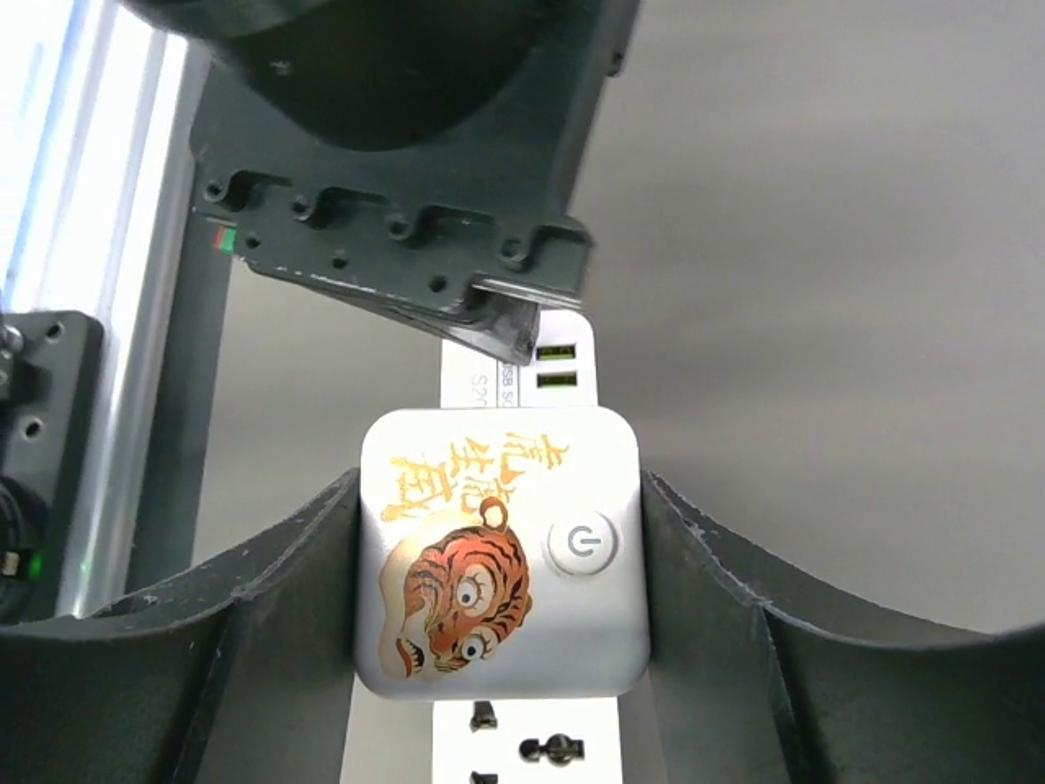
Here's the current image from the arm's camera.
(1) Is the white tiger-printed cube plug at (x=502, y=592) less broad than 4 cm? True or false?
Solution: False
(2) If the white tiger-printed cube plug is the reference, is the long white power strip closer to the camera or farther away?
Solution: Farther
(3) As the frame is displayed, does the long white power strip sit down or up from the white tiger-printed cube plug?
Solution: Up
